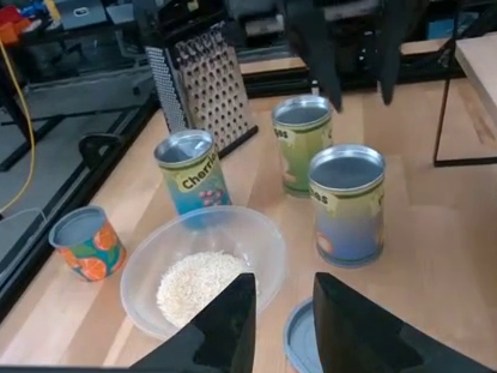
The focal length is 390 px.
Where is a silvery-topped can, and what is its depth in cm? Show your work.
Pixel: (186, 151)
Opposite edges: (165, 182), (219, 162)
Apparent size = sqrt((219 - 165)**2 + (182 - 162)**2) = 58 px
Real size ~ 6.3 cm
Distance = focal length * real size / apparent size = 390 * 6.3 / 58 = 42.4 cm
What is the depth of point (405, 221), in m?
0.411
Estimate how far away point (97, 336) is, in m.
0.379
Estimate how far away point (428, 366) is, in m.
0.059
